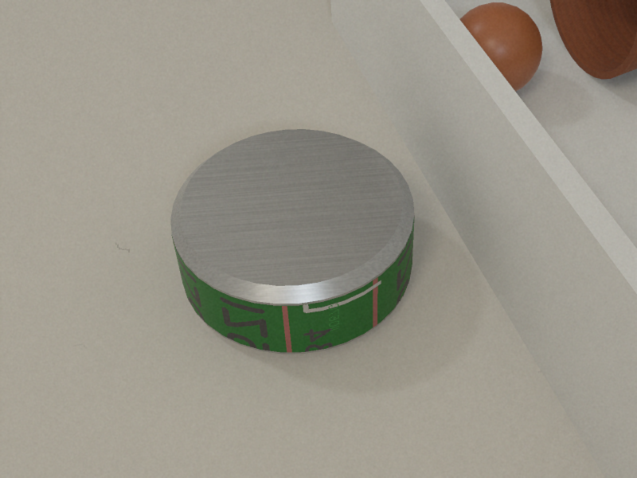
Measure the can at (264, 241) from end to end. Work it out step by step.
Physical size ≈ 8.1 cm
Edge pixels: (173, 241), (412, 241)
Size in the image = 412 - 173 = 239 px
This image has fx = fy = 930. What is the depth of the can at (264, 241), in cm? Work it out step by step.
Distance from the camera = focal length · physical size / size in the image = 930 · 8.1 / 239 = 31.5 cm
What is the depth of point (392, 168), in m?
0.33
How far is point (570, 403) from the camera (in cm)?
29.3
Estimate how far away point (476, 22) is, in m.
0.38
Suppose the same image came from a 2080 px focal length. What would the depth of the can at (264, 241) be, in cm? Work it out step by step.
Distance from the camera = focal length · physical size / size in the image = 2080 · 8.1 / 239 = 70.5 cm
